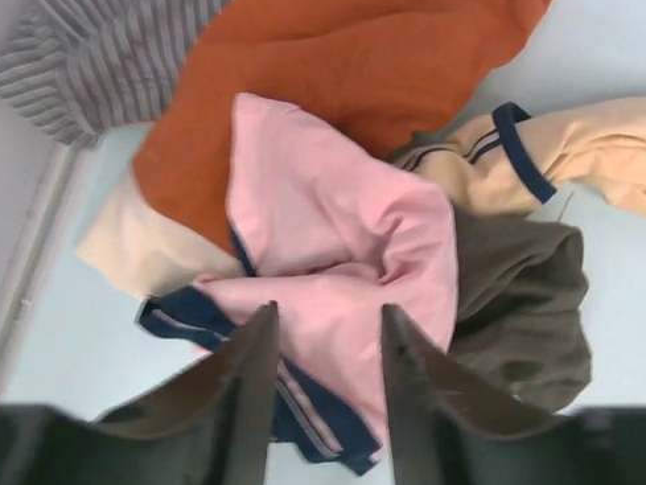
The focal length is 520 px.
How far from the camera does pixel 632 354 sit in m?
0.264

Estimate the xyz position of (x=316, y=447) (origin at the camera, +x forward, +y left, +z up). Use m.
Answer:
(0.224, 0.003, -0.090)

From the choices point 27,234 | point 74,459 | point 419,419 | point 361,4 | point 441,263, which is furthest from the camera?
point 27,234

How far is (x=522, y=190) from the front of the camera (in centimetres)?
21.4

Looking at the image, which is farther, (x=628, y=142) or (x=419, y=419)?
(x=628, y=142)

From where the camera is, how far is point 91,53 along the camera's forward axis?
0.246 meters

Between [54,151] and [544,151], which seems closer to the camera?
[544,151]

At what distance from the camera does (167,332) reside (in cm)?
24.8

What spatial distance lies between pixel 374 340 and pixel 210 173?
0.107m

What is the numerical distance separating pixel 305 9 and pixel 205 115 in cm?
6.7

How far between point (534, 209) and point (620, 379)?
120 mm

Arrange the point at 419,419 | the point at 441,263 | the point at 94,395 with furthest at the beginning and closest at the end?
the point at 94,395 → the point at 441,263 → the point at 419,419

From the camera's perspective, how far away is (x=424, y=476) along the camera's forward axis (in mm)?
77

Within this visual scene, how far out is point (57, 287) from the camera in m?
0.313

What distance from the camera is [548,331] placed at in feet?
0.721

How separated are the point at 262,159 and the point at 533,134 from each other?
11.6cm

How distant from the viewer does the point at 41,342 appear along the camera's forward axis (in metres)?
0.318

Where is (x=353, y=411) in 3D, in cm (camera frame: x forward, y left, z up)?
(21.9, -1.3, -7.2)

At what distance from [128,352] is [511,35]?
0.888 feet

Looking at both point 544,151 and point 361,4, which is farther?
point 361,4

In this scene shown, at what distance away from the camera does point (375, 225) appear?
0.689 ft

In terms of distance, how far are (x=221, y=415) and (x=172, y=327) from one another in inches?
7.17

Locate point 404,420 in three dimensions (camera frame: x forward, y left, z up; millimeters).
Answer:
(97, -16, -34)
